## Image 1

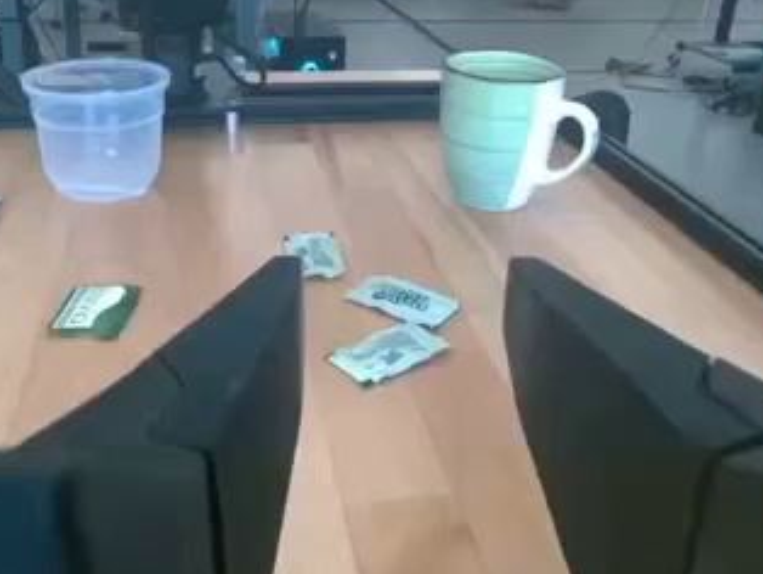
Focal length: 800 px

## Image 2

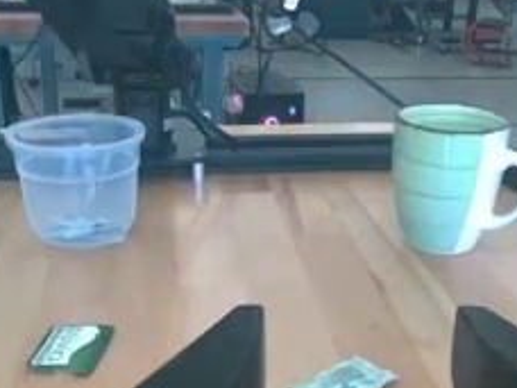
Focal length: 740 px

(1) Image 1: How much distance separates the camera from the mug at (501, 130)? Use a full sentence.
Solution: The mug at (501, 130) is at a depth of 21.9 in.
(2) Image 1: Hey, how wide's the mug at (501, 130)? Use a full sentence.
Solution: A grasp on the mug at (501, 130) requires a jaw opening of about 4.4 in.
